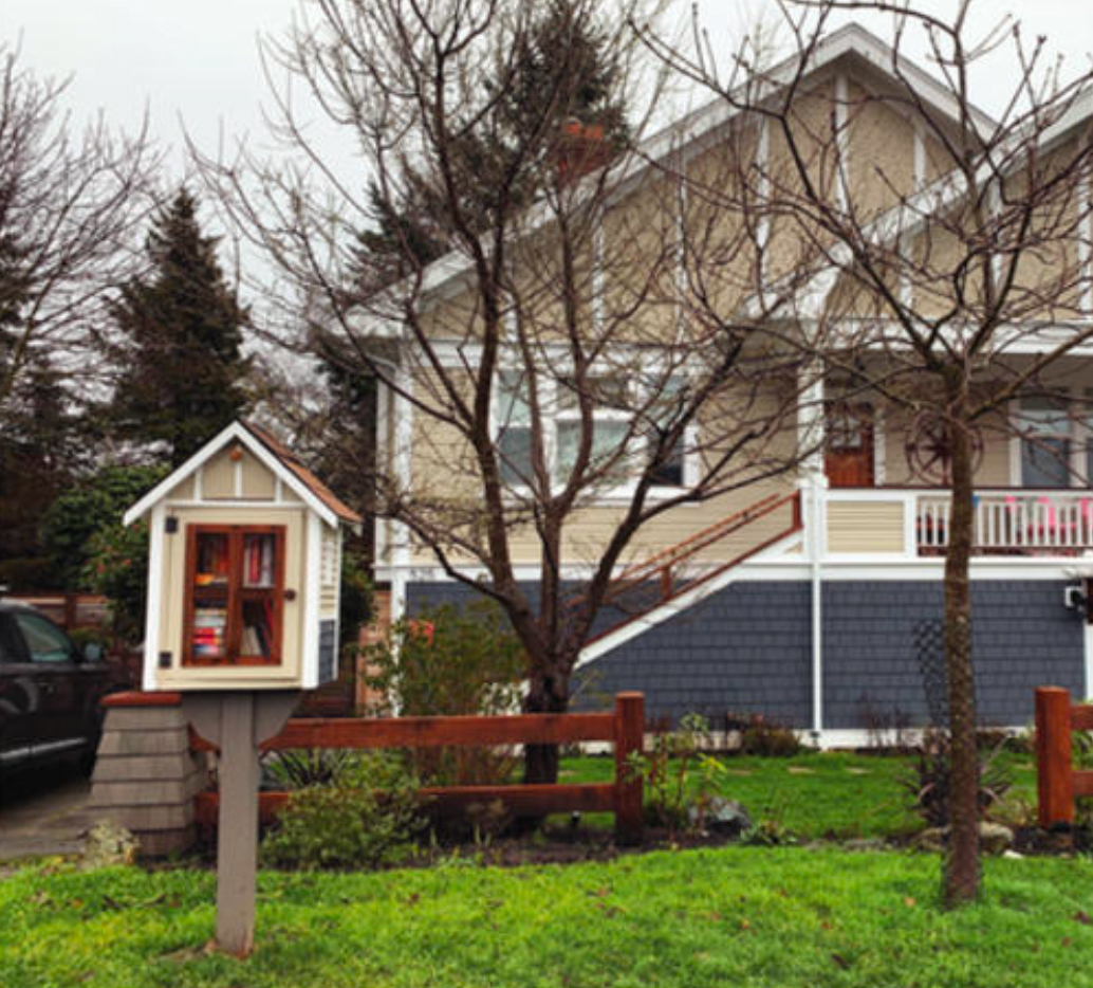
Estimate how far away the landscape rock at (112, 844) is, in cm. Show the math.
Endpoints: (82, 846), (137, 846)
Physical size ≈ 32.5 cm
Apparent size = 137 - 82 = 55 px
Focal length ≈ 910 px
Distance = focal length × physical size / apparent size = 910 × 32.5 / 55 = 537.7 cm
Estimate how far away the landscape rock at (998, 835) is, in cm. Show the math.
Endpoints: (979, 837), (1014, 837)
Physical size ≈ 21.2 cm
Apparent size = 1014 - 979 = 35 px
Distance = focal length × physical size / apparent size = 910 × 21.2 / 35 = 551.2 cm
